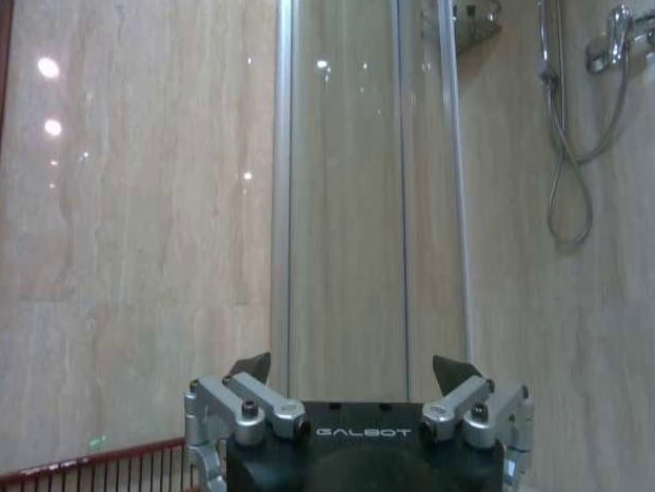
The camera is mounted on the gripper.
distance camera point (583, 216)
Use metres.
~1.074 metres
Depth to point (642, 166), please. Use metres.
~0.987 metres
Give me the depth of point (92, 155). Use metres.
~0.651 metres
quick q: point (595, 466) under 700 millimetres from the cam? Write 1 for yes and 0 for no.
0
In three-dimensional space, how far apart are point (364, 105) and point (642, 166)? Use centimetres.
~90.5 centimetres
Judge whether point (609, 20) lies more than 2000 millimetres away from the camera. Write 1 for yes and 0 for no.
0
